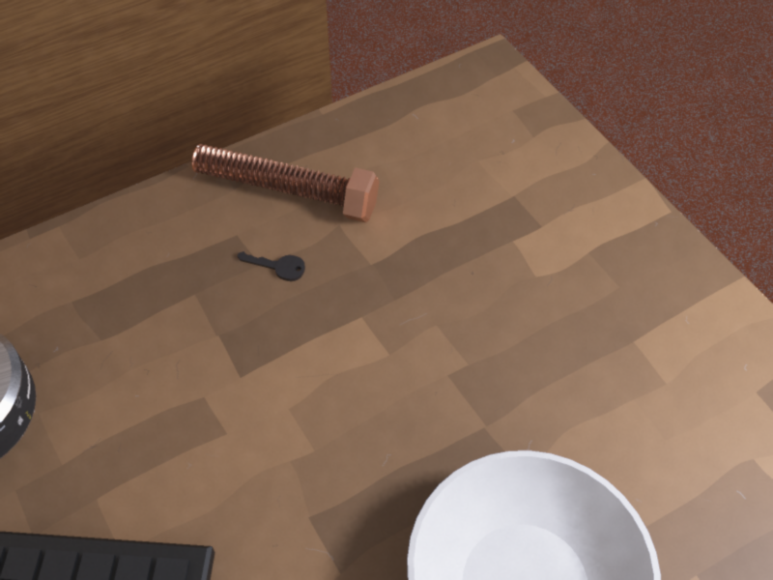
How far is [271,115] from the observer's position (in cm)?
112.1

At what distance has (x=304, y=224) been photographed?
0.61 m

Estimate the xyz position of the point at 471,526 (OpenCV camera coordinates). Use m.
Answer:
(0.044, 0.124, 0.480)

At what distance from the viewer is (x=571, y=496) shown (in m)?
0.48

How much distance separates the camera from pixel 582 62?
1.99 meters

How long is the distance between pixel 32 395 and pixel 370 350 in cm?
19.6

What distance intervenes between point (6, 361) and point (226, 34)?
1.912 ft

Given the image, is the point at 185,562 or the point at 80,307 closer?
the point at 185,562

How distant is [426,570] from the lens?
0.46 meters

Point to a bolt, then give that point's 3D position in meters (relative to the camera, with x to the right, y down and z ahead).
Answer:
(292, 180), at (-0.062, -0.072, 0.599)

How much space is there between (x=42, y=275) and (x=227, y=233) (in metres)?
0.12

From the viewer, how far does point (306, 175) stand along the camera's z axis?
602 mm

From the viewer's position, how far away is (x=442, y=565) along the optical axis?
465 mm

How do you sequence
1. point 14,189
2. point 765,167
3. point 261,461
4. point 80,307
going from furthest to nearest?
point 765,167 > point 14,189 > point 80,307 > point 261,461

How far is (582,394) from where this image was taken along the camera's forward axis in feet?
1.75

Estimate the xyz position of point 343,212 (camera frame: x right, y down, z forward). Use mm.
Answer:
(-28, -50, 591)

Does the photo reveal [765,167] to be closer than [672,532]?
No

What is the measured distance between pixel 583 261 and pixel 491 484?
0.583 feet
